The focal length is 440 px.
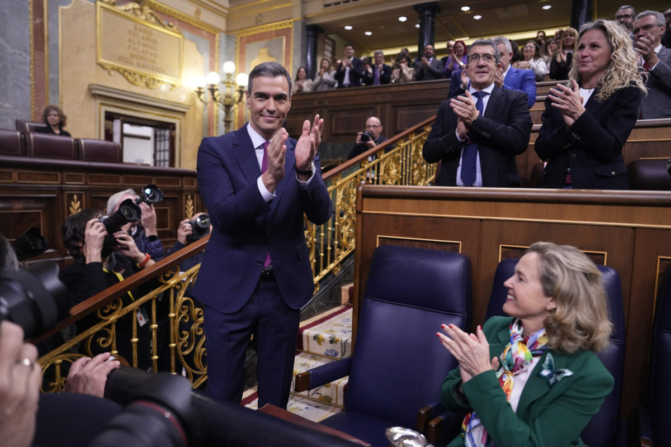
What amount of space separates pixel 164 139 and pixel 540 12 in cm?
755

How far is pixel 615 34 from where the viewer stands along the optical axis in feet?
5.70

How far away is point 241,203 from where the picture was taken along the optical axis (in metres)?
1.20

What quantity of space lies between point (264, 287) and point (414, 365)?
0.58 m

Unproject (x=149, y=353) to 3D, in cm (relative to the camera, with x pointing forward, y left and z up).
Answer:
(200, 84, -59)

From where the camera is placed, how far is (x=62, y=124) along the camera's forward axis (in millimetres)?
5773

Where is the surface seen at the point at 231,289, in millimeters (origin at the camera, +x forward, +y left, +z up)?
(1323, 311, -197)

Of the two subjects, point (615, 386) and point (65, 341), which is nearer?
point (615, 386)

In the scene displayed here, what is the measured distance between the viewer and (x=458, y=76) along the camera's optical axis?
2.86 m

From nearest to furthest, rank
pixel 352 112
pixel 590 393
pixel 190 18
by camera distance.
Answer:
pixel 590 393
pixel 352 112
pixel 190 18

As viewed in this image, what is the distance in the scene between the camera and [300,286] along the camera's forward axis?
141cm

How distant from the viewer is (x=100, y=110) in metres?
7.28

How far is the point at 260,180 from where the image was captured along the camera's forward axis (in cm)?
120

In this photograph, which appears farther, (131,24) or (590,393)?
(131,24)

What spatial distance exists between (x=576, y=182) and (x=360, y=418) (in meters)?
1.25

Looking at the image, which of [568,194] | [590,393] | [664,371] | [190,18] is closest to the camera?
[590,393]

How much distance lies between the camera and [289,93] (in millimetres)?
1405

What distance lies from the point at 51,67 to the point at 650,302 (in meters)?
7.83

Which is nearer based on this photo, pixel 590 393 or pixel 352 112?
pixel 590 393

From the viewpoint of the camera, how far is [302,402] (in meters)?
2.26

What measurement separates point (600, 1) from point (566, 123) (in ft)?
25.6

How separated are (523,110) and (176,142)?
25.1ft

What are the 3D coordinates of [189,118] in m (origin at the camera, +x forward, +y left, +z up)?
(8.70, 2.86, 2.07)
